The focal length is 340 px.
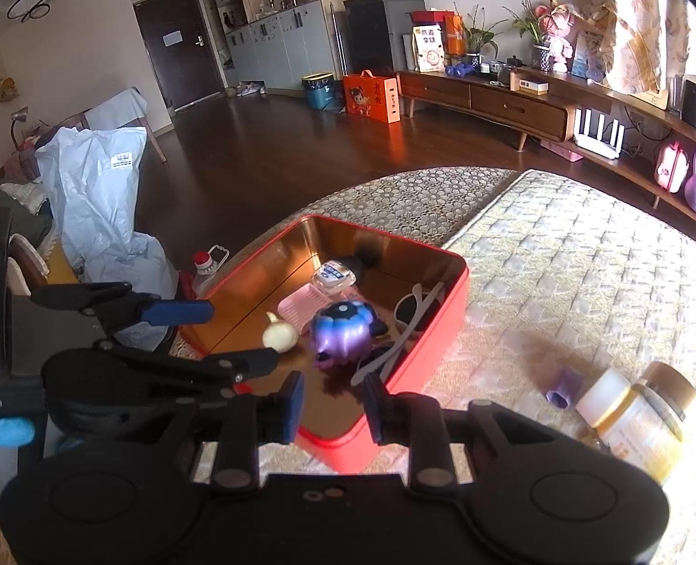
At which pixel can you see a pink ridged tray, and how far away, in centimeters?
(304, 307), 32.3 centimeters

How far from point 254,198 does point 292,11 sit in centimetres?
211.7

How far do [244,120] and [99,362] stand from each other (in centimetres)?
327.3

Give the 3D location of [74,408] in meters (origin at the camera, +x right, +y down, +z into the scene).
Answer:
(-0.100, 0.045, 0.090)

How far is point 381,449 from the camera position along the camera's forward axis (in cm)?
22.7

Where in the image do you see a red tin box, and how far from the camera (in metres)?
[434, 335], 0.233 metres

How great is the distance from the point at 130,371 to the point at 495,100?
1928 millimetres

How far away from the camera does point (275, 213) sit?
4.945 ft

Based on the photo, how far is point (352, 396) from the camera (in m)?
0.261

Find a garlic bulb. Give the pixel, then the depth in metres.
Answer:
(280,337), 0.281 metres

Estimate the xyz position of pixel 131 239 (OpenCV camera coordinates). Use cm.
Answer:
(-57.4, -12.3, 78.2)

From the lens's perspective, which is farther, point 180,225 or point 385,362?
point 180,225

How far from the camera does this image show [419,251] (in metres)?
0.297

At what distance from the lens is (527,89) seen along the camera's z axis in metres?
1.349

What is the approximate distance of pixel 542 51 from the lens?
1.219 meters

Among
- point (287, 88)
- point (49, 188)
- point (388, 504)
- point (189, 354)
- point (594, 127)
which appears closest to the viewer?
point (388, 504)

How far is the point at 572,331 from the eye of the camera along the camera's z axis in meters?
0.269

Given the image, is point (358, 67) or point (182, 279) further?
point (358, 67)

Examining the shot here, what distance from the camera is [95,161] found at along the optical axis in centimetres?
64.2

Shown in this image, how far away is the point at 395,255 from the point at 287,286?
12.1 cm

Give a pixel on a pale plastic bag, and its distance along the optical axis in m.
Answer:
(107, 207), 0.686 m

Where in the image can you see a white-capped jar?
[637, 418]

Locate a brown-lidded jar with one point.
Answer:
(669, 381)
